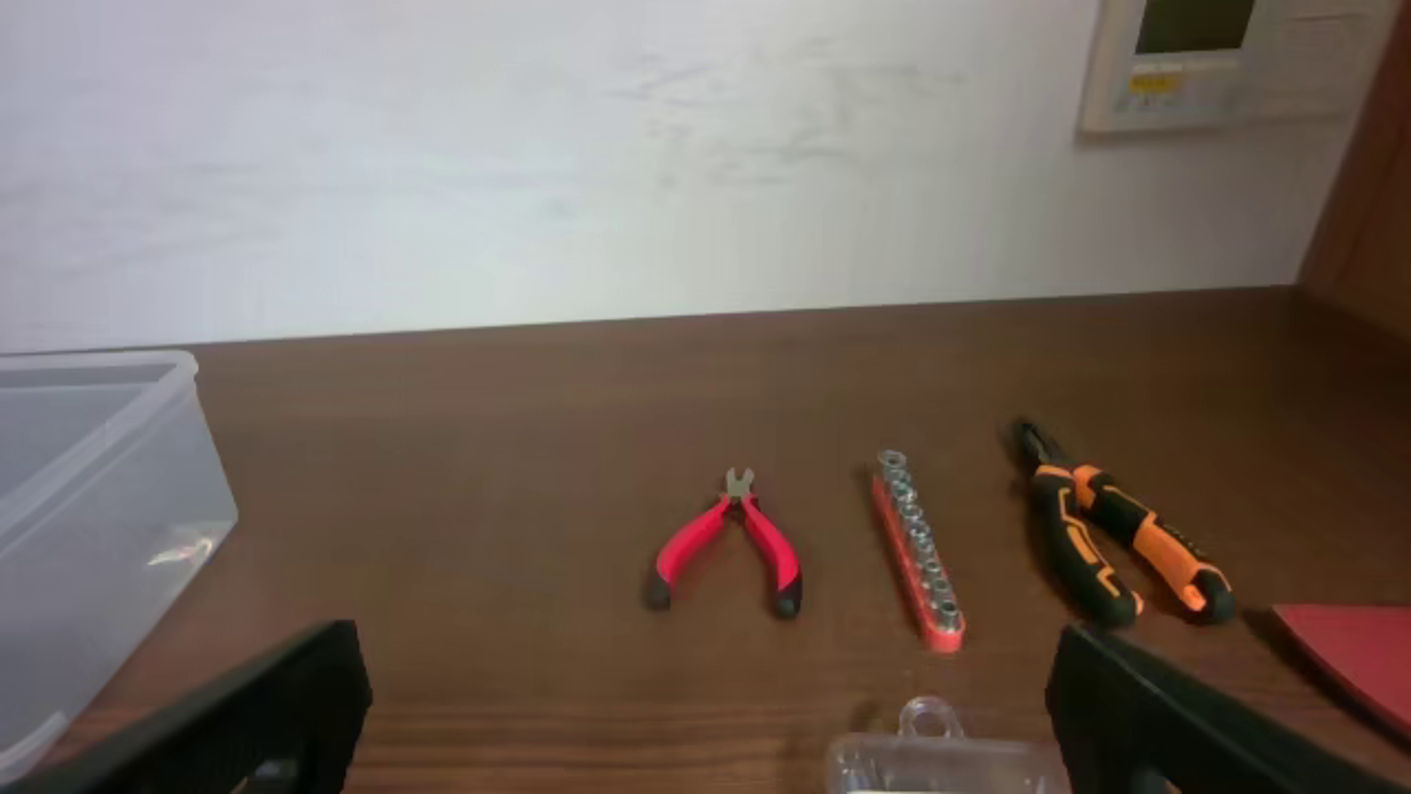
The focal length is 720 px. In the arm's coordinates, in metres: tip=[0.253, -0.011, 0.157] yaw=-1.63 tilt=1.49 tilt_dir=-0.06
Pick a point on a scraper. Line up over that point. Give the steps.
Scraper: at (1356, 653)
Spot straight below the gripper: below the image
Error right in the image ≈ 0.252 m
Error up in the image ≈ 0.128 m
Image right, in the arm's axes = (cos(yaw), sin(yaw)) = (cos(-1.63), sin(-1.63)) = (-0.059, -0.998)
Image up, in the arm's axes = (-sin(yaw), cos(yaw)) = (0.998, -0.059)
Move = error right * image right + error up * image up = 0.252 * (-0.059, -0.998) + 0.128 * (0.998, -0.059) = (0.113, -0.259) m
Goal = tip + move = (0.253, -0.011) + (0.113, -0.259) = (0.366, -0.270) m
Length of the move = sqrt(0.113^2 + (-0.259)^2) = 0.283 m
Lined up before the move (within 0.02 m)? 0.283 >= 0.02, so no
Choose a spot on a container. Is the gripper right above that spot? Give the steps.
Container: at (100, 530)
Spot straight below the gripper: below the image
Error right in the image ≈ -0.250 m
Error up in the image ≈ 0.159 m
Image right, in the arm's axes = (cos(yaw), sin(yaw)) = (cos(-1.63), sin(-1.63)) = (-0.059, -0.998)
Image up, in the arm's axes = (-sin(yaw), cos(yaw)) = (0.998, -0.059)
Move = error right * image right + error up * image up = -0.250 * (-0.059, -0.998) + 0.159 * (0.998, -0.059) = (0.173, 0.240) m
Goal = tip + move = (0.253, -0.011) + (0.173, 0.240) = (0.426, 0.229) m
Length of the move = sqrt(0.173^2 + 0.240^2) = 0.296 m
Lined up (within 0.02 m)? 0.296 >= 0.02, so no
